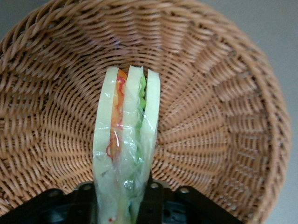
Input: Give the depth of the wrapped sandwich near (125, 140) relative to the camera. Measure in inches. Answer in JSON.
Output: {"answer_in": 5.7}
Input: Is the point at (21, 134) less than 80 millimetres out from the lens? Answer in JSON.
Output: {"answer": false}
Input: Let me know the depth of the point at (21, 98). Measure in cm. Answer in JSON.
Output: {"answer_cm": 18.2}
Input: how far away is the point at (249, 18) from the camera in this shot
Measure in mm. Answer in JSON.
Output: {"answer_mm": 192}
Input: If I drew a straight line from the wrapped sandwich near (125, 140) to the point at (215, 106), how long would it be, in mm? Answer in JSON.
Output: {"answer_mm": 108}
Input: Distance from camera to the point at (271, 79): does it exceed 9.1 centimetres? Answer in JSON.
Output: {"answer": true}
